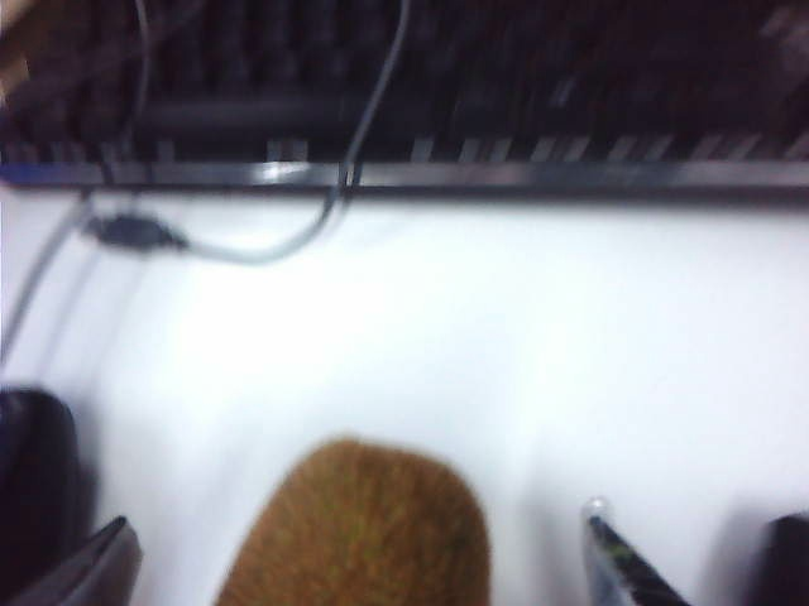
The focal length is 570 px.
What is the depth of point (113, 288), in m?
0.212
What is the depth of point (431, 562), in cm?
9.8
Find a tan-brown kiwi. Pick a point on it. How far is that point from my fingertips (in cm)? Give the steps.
Where the fingertips would meet: at (358, 524), depth ≈ 9.6 cm
Tan-brown kiwi: at (369, 524), depth ≈ 10.0 cm
Forward = object depth − fingertip depth = 10.0 − 9.6 = 0.4 cm
Right of the fingertips ≈ 0.2 cm
Down from the fingertips ≈ 0.2 cm
Total distance = √(forward² + right² + down²) = √(0.4² + 0.2² + 0.2²) = 0.5 cm
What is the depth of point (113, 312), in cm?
20.6
